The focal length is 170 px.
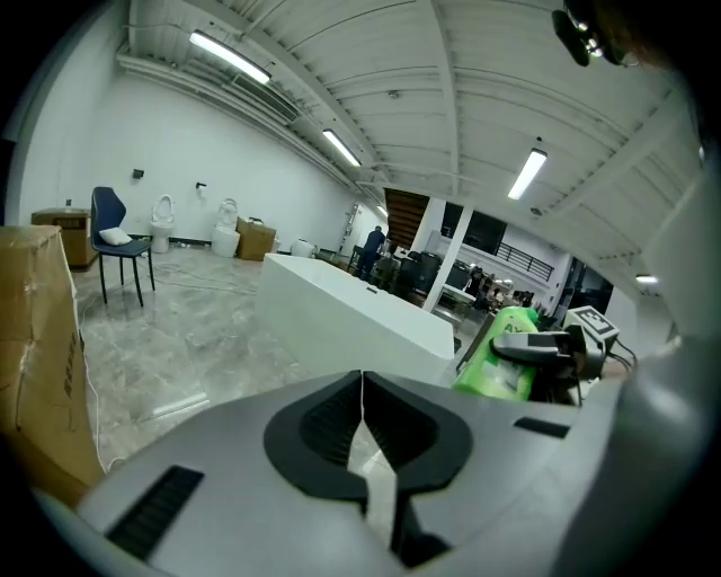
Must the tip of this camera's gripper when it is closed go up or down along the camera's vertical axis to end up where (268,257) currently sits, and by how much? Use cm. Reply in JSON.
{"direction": "up", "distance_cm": 29.7}

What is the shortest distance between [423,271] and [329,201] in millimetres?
3619

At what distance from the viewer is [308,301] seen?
1055 millimetres

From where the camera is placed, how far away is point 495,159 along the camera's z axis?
1.920 meters

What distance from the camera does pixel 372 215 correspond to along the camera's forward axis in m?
6.987

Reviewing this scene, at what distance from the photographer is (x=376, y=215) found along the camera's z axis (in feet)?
23.854

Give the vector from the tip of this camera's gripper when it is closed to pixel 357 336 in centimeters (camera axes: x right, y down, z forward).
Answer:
(-2.1, 20.6, 77.9)

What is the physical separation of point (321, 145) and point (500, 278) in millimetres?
10065

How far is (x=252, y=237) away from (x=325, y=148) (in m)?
2.954

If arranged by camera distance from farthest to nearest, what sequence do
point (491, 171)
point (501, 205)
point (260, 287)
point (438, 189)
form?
1. point (438, 189)
2. point (501, 205)
3. point (491, 171)
4. point (260, 287)

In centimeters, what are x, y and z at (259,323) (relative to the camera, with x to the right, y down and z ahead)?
(-88.8, 32.0, 136.6)

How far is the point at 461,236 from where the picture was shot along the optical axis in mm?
3515

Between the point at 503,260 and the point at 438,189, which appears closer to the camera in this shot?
the point at 438,189

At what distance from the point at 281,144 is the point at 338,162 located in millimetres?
1695

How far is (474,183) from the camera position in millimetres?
2849

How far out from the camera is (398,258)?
5083mm

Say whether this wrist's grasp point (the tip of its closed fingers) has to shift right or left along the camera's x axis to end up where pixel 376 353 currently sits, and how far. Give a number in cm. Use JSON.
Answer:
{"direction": "right", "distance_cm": 7.8}

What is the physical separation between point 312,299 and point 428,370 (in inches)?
29.84

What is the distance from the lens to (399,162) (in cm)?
336.7

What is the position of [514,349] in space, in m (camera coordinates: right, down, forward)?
(0.168, 0.068, 0.143)

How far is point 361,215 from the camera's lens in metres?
6.405

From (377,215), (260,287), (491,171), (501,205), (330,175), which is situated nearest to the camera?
(260,287)

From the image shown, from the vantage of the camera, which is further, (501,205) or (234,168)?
(501,205)

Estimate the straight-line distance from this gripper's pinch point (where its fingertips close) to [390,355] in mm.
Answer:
764

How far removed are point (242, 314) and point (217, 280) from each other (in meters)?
0.855

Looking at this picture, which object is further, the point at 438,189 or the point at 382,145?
the point at 438,189

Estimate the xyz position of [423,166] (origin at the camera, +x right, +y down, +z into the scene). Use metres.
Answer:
(1.369, -2.654, 3.130)
